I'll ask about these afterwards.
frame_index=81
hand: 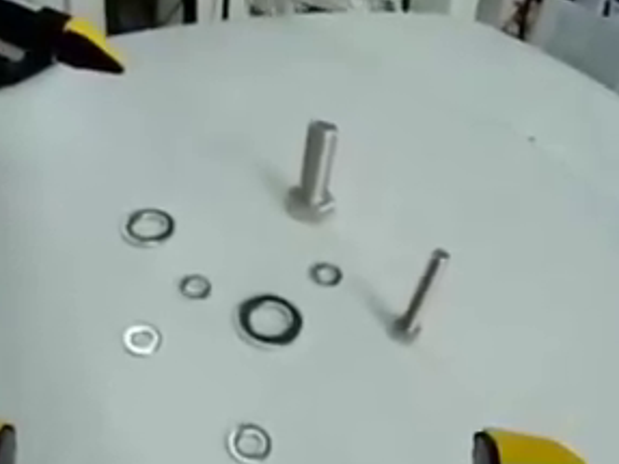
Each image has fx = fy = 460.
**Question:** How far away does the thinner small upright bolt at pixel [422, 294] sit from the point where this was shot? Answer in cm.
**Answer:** about 22.8cm

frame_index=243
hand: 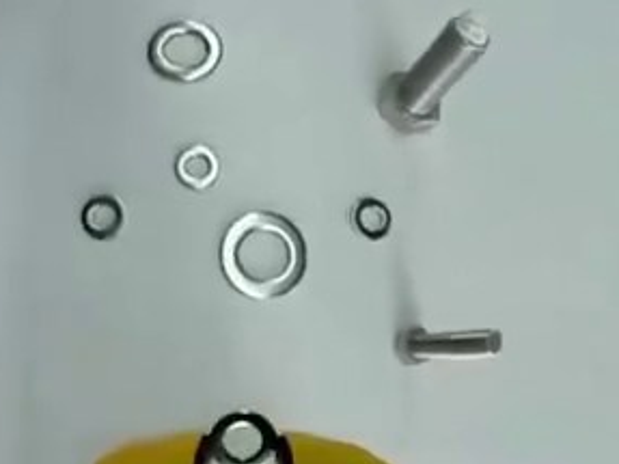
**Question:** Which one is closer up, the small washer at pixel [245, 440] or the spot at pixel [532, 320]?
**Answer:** the small washer at pixel [245, 440]

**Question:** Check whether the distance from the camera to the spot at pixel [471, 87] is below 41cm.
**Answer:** yep

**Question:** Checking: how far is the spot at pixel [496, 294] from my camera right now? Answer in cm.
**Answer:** about 21.1cm

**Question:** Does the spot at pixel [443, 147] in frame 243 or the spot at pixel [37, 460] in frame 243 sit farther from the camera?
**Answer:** the spot at pixel [443, 147] in frame 243

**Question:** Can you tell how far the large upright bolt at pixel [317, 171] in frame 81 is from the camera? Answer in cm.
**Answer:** about 29.2cm

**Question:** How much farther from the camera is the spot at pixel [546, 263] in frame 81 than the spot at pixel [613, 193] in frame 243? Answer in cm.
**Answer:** 6.5cm

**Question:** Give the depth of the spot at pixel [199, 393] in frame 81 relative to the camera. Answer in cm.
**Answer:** about 20.1cm

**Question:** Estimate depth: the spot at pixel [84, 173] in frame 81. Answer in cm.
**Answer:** about 31.5cm

